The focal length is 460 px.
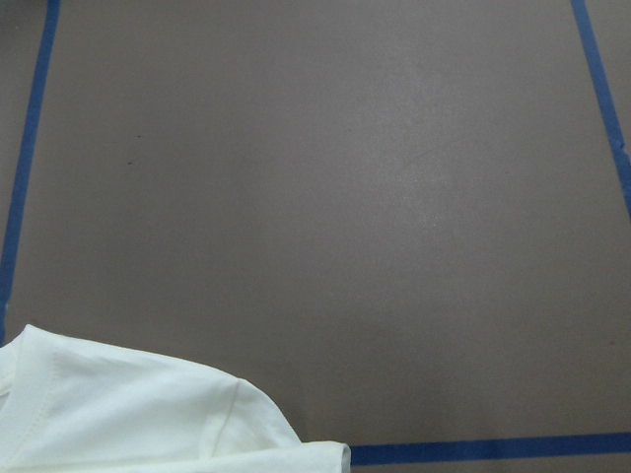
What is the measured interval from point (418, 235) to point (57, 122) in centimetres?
26.1

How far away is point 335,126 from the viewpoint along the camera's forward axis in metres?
0.311

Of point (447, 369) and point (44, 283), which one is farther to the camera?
point (44, 283)

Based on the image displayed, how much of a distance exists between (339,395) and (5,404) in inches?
7.51

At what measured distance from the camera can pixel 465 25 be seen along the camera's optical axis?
0.333 m

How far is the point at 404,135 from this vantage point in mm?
306

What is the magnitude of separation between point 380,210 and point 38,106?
254mm

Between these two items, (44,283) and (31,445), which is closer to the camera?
(31,445)

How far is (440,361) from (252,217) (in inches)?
5.61

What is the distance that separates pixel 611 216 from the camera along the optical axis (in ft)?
0.923

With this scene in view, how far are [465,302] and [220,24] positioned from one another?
26.6cm

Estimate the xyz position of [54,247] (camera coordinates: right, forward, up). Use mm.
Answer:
(-167, 291, -8)

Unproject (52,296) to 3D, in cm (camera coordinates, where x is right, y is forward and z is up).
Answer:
(-16.3, 28.0, -3.8)

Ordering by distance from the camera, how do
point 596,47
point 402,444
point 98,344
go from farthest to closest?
1. point 596,47
2. point 98,344
3. point 402,444

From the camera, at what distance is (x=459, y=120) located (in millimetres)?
308

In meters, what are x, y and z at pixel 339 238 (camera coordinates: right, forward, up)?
(0.014, 0.285, -0.002)

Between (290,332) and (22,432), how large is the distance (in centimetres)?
15.8

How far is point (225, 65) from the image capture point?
33.1 centimetres

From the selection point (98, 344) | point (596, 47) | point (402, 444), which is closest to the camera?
point (402, 444)

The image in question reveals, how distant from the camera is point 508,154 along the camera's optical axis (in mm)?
298

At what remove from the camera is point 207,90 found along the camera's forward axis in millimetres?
324

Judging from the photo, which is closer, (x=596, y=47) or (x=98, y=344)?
(x=98, y=344)

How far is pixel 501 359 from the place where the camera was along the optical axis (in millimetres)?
257
